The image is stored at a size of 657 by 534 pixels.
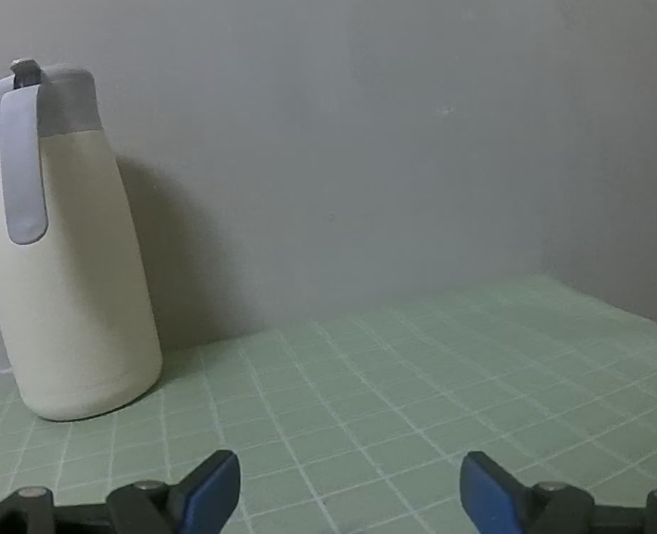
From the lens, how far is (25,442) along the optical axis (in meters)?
0.333

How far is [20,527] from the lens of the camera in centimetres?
7.4

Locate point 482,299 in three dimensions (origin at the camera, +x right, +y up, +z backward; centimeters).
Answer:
(16.3, -3.3, -54.5)

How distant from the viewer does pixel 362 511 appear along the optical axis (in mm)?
228

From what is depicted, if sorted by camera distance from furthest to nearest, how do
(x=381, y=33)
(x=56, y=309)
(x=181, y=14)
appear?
(x=381, y=33) → (x=181, y=14) → (x=56, y=309)

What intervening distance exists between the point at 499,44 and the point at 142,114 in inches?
15.56

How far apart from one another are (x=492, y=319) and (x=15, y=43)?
0.535 meters

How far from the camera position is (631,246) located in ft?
2.147

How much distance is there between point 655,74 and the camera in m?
0.634

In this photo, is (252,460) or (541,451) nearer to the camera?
(541,451)

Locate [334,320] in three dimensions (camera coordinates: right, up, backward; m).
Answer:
(0.006, -0.053, -0.526)

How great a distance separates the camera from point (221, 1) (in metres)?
0.470

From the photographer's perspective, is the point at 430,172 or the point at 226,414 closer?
the point at 226,414

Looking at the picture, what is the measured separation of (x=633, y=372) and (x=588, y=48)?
462mm

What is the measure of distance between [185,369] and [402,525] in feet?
0.909

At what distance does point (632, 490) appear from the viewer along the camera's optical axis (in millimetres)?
204

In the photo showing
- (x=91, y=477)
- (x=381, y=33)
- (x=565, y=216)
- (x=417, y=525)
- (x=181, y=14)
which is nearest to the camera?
(x=417, y=525)

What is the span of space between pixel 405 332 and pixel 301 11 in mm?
333

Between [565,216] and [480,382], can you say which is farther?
[565,216]

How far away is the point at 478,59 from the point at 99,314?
18.41 inches

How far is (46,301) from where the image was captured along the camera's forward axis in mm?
337

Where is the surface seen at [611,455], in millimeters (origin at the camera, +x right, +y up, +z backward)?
(149, -95, -238)

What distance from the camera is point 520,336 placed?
1.428 ft
